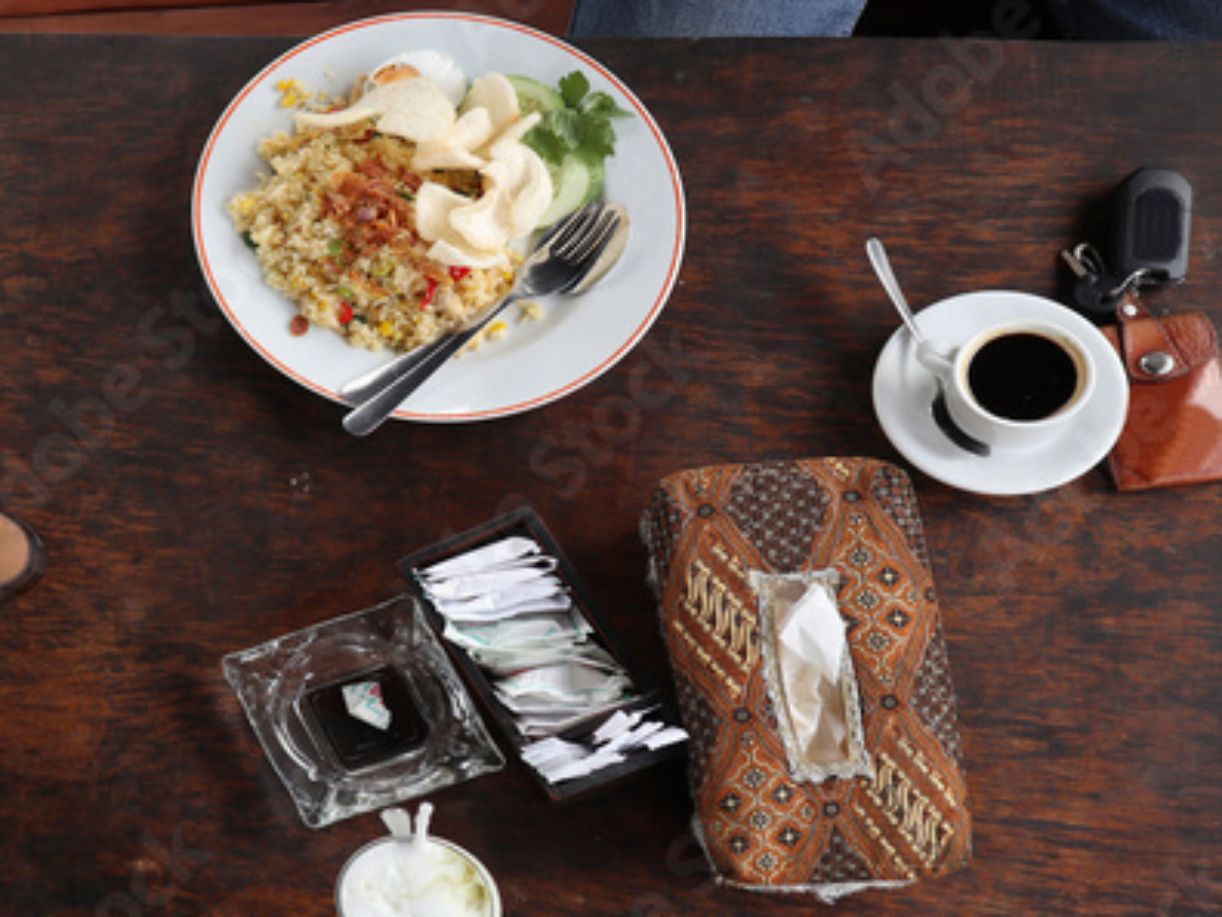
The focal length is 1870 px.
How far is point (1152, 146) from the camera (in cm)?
106.2
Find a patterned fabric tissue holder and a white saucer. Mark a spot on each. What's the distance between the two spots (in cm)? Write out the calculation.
Patterned fabric tissue holder: pixel (810, 674), depth: about 96.9 cm
White saucer: pixel (998, 467), depth: about 102.1 cm
Gap across the image: about 15.4 cm
Depth gap = 102.1 - 96.9 = 5.2 cm
Distance = sqrt(gap across the image^2 + depth gap^2) = sqrt(15.4^2 + 5.2^2) = 16.3 cm
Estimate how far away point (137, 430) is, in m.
1.06
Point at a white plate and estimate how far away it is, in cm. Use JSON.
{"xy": [526, 341], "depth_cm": 104.5}
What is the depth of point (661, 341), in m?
1.06
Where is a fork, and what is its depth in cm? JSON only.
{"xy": [529, 282], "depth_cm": 104.1}
